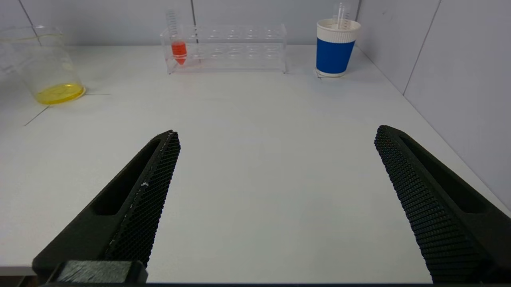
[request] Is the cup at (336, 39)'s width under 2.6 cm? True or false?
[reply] False.
